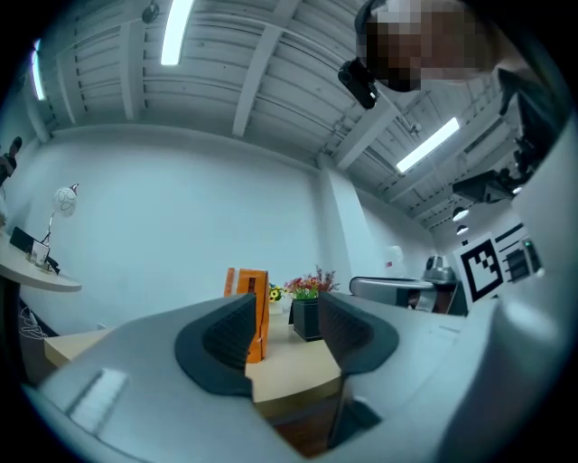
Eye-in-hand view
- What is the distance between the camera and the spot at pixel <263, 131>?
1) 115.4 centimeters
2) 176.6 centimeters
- 2)
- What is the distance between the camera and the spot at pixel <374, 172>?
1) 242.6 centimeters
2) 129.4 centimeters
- 1)
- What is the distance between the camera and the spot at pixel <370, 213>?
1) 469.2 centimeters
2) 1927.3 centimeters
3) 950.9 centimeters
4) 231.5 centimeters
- 4)
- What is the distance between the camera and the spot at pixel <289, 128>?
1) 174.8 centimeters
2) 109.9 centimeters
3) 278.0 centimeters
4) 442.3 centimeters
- 1)
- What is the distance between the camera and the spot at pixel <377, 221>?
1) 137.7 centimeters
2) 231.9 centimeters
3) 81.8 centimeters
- 2)
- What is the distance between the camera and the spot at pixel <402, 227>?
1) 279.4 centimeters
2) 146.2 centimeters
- 1)
